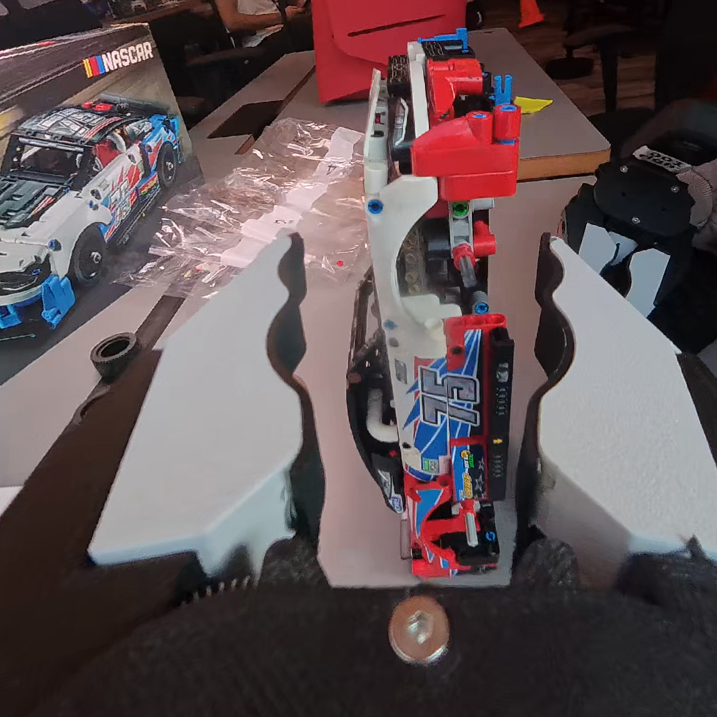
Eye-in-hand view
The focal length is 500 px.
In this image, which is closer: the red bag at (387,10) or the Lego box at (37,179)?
Lego box
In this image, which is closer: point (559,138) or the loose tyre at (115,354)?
loose tyre at (115,354)
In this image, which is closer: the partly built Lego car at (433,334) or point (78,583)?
point (78,583)
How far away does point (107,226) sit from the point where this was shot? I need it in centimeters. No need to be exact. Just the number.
59
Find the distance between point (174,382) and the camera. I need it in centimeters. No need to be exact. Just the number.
9
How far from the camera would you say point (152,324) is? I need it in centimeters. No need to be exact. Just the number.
57
